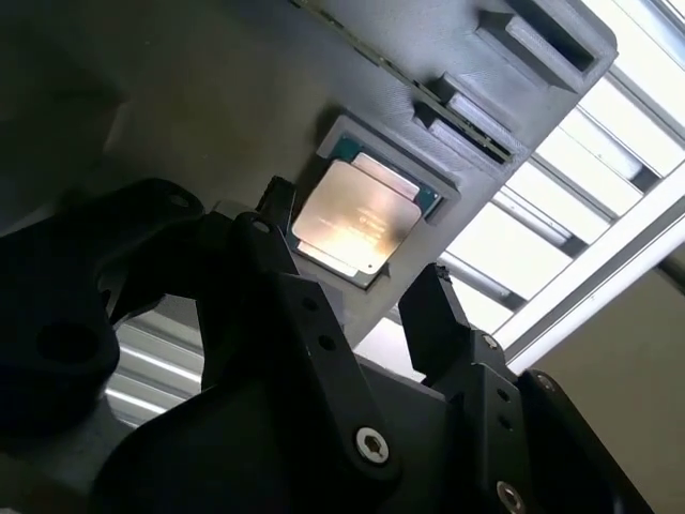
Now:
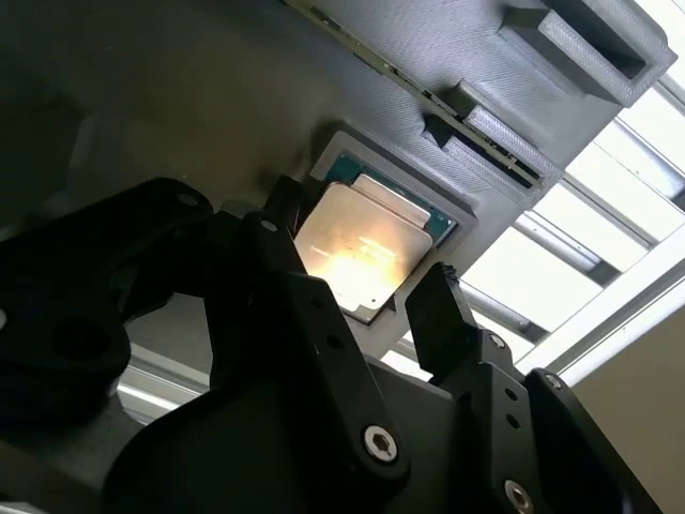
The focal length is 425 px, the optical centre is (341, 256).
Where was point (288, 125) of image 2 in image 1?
[297, 111]
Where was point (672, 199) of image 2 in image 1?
[631, 180]
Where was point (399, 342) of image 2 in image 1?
[392, 310]
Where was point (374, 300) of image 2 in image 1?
[370, 266]
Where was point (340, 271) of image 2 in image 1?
[342, 240]
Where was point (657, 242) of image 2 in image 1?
[618, 217]
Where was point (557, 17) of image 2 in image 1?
[520, 20]
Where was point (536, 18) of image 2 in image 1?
[504, 20]
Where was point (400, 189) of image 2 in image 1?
[394, 166]
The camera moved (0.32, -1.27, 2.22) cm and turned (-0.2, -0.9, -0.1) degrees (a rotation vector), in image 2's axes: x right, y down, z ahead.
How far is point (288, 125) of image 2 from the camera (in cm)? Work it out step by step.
In image 1: (297, 111)
Lens distortion: small
With the camera's turn undone = (297, 111) rotated by (0.2, 0.9, 0.1) degrees = (304, 109)
Disparity in x = 304 - 288 = 16 px
Pixels from centre = 304 - 341 = -37 px
Depth = (focal length * move right - pixels from centre * move ahead) / disparity = (425 * 0.32 - (-37) * 2.22) / 16 = (136 - (-82.14)) / 16 = 218.14 / 16 = 13.6 cm
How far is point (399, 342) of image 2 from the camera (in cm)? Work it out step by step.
In image 1: (392, 310)
Lens distortion: small
With the camera's turn undone = (392, 310) rotated by (0.2, 0.9, 0.1) degrees = (399, 309)
Disparity in y = 309 - 342 = -33 px
Pixels from centre = 309 - 256 = 53 px
Depth = (focal length * move down - pixels from centre * move ahead) / disparity = (425 * (-1.27) - 53 * 2.22) / (-33) = (-539.75 - 117.66) / (-33) = -657.41 / (-33) = 19.9 cm
